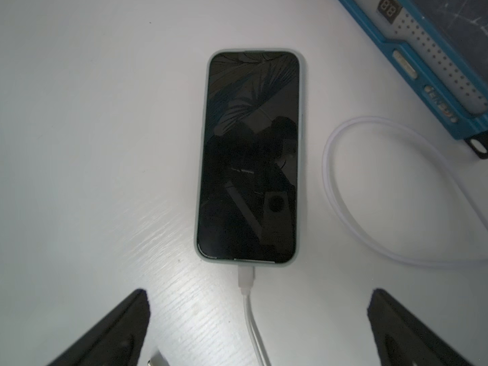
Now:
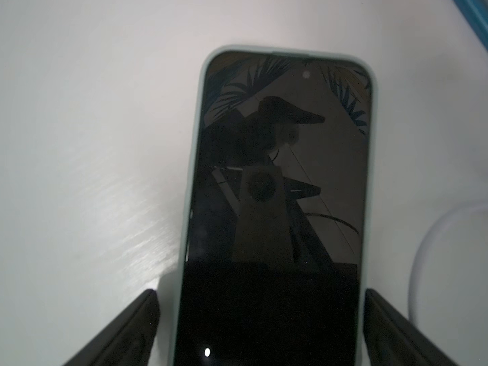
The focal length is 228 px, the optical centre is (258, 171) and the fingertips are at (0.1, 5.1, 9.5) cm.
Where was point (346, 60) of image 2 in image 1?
[286, 52]
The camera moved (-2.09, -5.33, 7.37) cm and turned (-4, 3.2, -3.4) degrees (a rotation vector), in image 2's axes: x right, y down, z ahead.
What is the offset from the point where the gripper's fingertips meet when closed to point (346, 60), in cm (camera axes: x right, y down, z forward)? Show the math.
Same point in image 1: (286, 52)
Lens distortion: small
Corrected for the turn = (286, 52) rotated by (4, -3.2, 3.4) degrees = (282, 33)
Shift in x = 282 - 346 = -64 px
Pixels from centre = 282 - 258 = 24 px
Depth = (focal length * move right - pixels from centre * move ahead) / shift = (228 * (-2.09) - 24 * 7.37) / (-64) = (-476.52 - 176.88) / (-64) = -653.4 / (-64) = 10.2 cm
Right of the camera ~ 3.9 cm
Down from the camera ~ -4.7 cm
Offset = (right, down, depth) - fingertips = (3.9, -4.7, 10.2) - (0.1, 5.1, 9.5) = (3.8, -9.8, 0.7) cm
Would the fingertips close on that exact spot? no
